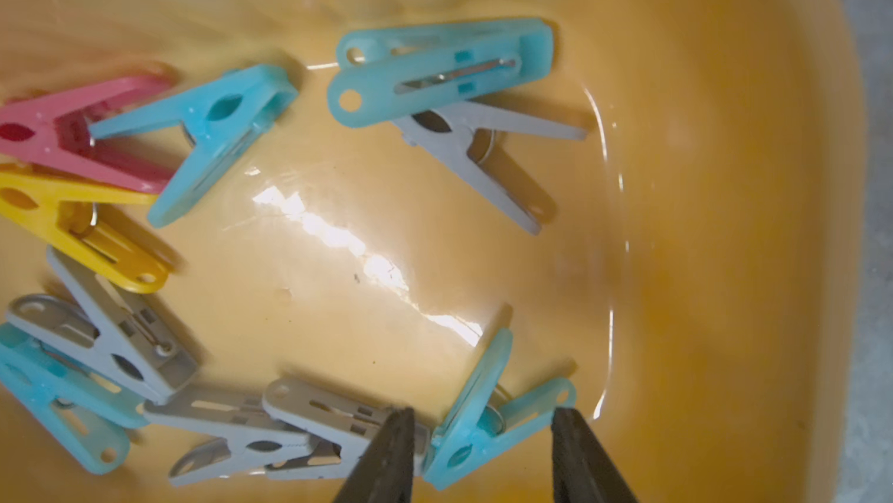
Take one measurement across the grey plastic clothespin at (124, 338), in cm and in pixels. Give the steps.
True size ≈ 5.6 cm
Opposite edges: (45, 294), (194, 377)
Apparent size = √((194 - 45)² + (377 - 294)²) = 171 px
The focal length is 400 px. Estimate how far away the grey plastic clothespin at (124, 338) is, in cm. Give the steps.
Depth = focal length · true size / apparent size = 400 · 5.6 / 171 = 13.1 cm
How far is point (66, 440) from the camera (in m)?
0.134
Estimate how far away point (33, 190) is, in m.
0.112
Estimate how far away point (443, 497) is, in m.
0.142
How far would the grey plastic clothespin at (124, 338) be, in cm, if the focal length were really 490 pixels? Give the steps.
Depth = focal length · true size / apparent size = 490 · 5.6 / 171 = 16.0 cm
